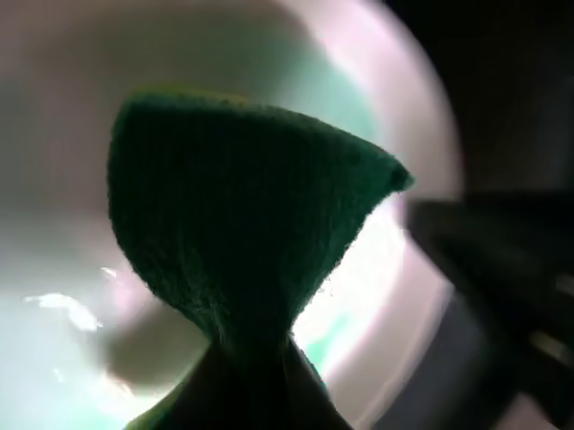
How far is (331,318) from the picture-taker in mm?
167

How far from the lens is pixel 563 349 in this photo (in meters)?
0.10

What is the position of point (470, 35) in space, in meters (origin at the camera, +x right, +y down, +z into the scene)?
(0.073, -0.072, 0.161)

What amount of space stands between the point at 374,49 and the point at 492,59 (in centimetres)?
6.8

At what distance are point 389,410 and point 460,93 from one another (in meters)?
0.16

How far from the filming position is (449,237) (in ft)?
0.46

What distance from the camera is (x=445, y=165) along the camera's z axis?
160mm

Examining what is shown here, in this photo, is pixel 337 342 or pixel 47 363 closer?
pixel 47 363

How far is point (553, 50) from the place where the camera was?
18.7 centimetres

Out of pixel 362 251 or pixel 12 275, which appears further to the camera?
pixel 362 251

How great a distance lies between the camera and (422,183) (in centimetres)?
15.7

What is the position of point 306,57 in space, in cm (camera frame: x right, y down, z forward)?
(0.6, -5.0, 12.4)

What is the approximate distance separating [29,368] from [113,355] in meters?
0.02

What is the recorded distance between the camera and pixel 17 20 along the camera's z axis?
85 millimetres

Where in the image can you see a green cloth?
(239, 227)

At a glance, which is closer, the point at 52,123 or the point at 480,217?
the point at 52,123

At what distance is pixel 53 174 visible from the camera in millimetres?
99

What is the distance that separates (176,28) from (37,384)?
0.376 ft
